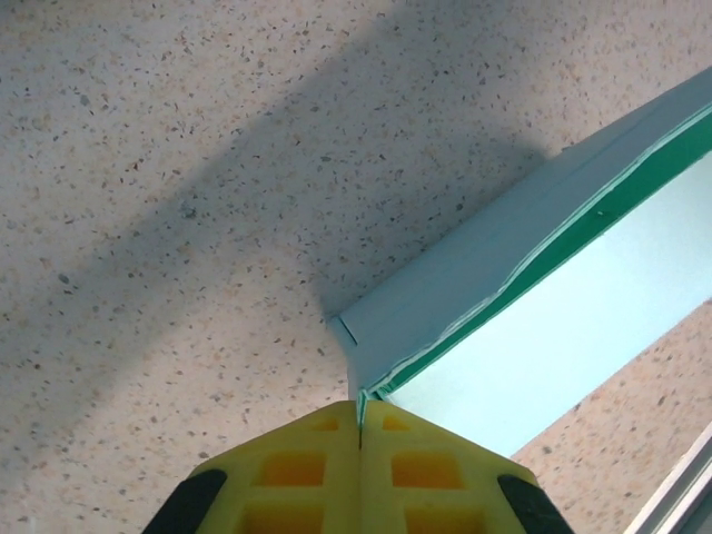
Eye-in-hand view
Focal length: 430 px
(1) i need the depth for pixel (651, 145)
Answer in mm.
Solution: Approximately 116 millimetres
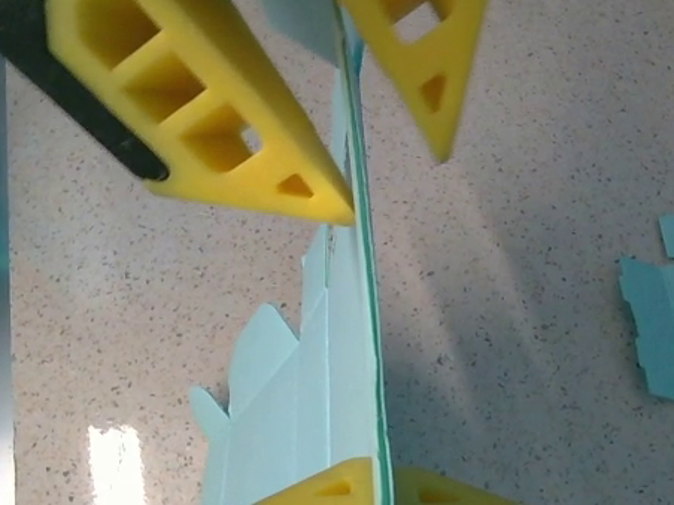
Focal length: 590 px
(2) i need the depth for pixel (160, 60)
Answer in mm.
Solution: Approximately 95 millimetres
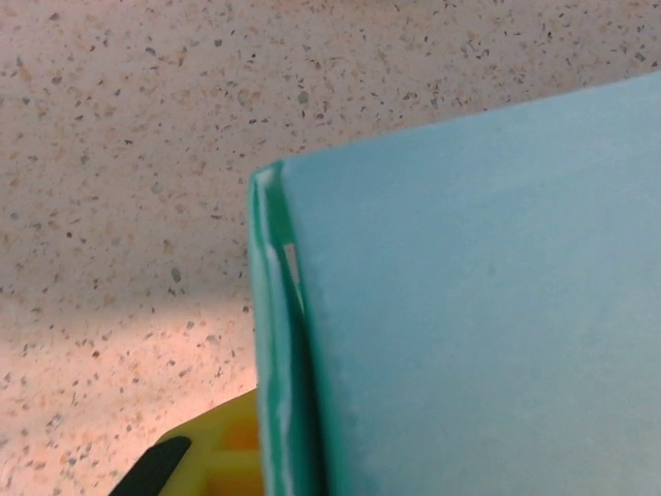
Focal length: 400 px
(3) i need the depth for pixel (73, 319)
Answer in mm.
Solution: Approximately 148 millimetres
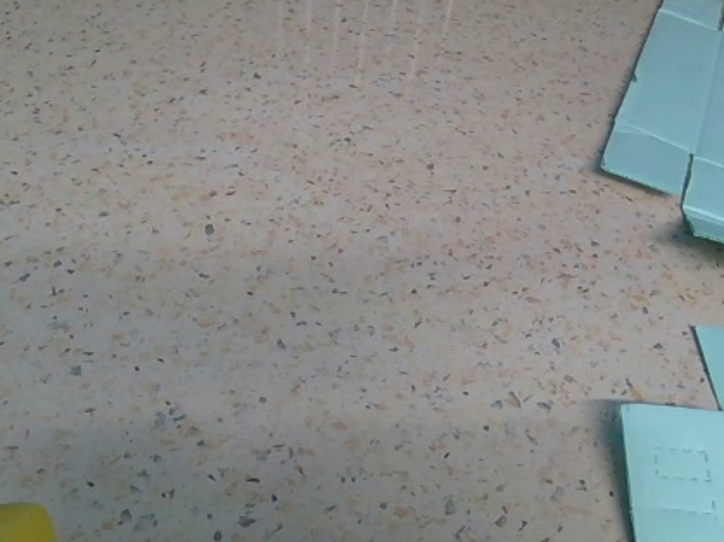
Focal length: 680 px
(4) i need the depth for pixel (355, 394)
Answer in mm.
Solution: Approximately 200 millimetres
